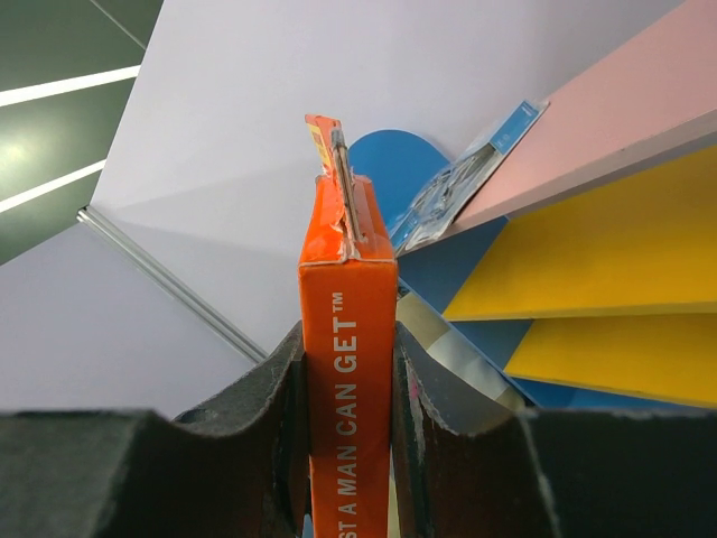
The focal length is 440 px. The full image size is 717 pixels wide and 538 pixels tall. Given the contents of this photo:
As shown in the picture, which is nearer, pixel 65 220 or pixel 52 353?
pixel 52 353

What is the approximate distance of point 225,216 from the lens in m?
0.921

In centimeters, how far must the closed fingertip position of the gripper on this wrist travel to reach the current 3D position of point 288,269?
80.6

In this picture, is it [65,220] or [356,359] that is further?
[65,220]

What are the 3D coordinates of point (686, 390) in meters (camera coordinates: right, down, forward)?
(0.312, 0.114, 0.411)

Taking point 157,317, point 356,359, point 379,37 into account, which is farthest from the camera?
point 157,317

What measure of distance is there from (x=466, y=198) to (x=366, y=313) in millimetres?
346

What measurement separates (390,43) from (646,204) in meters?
0.413

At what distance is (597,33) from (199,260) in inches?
33.91

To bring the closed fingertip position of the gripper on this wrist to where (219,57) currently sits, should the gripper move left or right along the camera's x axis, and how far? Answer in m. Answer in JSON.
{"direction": "left", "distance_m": 0.230}

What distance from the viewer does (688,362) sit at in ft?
1.413

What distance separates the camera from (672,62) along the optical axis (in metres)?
0.280

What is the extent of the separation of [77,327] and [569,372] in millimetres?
934

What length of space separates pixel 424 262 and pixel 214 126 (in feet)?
1.545

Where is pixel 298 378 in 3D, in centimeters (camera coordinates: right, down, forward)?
(-1.3, 2.5, 10.1)

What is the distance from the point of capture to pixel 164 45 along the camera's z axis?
75.4cm

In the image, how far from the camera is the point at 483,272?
24.97 inches

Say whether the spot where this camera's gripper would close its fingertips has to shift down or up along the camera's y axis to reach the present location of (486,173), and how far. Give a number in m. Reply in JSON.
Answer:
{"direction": "up", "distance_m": 0.119}

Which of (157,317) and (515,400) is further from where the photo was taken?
(157,317)

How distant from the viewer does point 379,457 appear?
12.7cm

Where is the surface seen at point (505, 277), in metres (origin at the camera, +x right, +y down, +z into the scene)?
(0.194, 0.009, 0.568)

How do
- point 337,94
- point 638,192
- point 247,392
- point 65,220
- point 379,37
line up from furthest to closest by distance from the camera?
1. point 65,220
2. point 337,94
3. point 379,37
4. point 638,192
5. point 247,392

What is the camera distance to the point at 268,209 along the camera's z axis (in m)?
0.874

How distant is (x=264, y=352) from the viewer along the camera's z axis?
1.108 meters

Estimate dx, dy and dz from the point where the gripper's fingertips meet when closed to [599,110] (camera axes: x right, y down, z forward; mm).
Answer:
(184, -140, 175)

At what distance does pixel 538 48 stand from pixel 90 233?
1028 mm

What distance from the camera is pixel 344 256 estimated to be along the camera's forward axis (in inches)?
4.17
